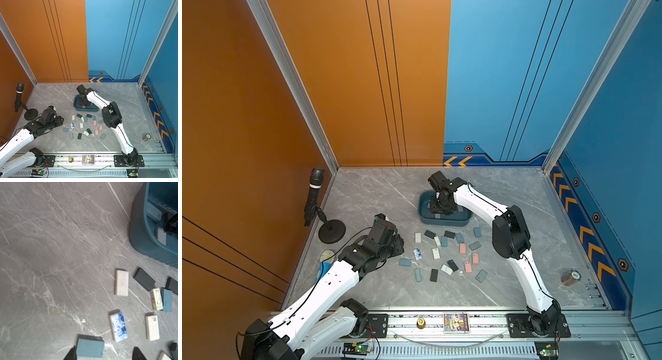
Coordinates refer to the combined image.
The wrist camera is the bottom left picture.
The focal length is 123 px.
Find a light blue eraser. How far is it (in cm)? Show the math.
Location: (90, 348)
Edges: (77, 346), (103, 349)
Size in the image = sqrt((103 - 77)^2 + (349 - 346)^2) = 26 px
Actual size ≈ 4.4 cm
Depth = focal length * actual size / size in the image = 123 * 4.4 / 26 = 20.8 cm
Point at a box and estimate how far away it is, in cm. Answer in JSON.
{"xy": [162, 253], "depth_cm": 22.1}
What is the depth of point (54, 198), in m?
0.212
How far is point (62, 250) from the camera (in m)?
0.207
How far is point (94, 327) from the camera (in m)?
0.212
